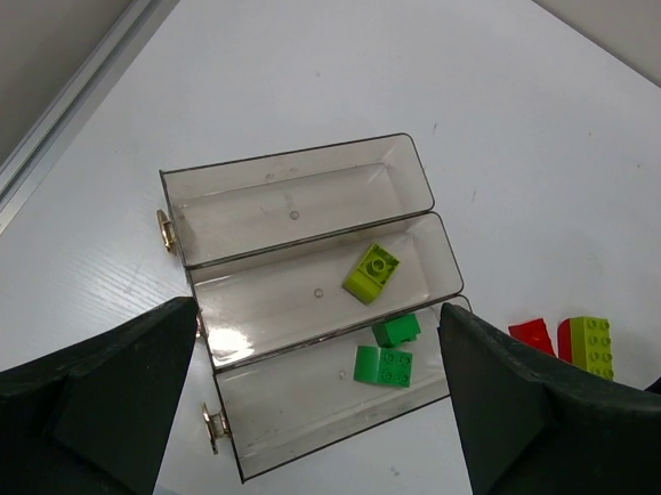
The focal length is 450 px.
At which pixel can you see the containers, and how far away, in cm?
[287, 160], 42.6 cm

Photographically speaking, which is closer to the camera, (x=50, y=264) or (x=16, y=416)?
(x=16, y=416)

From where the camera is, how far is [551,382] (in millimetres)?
79

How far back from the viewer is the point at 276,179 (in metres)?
0.437

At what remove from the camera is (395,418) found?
0.411m

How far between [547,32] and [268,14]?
1.227ft

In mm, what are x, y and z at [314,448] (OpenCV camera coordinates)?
(-14, 176, 384)

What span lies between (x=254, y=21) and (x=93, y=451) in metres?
0.483

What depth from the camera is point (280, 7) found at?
492 millimetres

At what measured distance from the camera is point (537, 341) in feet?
1.477

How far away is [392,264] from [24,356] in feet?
1.038

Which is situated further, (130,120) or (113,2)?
(113,2)

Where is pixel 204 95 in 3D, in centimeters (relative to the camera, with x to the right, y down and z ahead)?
(-12.3, -14.9, 44.2)

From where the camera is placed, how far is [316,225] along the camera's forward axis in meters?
0.438

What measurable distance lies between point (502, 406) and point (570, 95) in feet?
1.992

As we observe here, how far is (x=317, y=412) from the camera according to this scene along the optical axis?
15.49 inches

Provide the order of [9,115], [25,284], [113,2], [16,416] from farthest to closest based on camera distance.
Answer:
[113,2] > [9,115] > [25,284] > [16,416]

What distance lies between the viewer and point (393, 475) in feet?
1.303
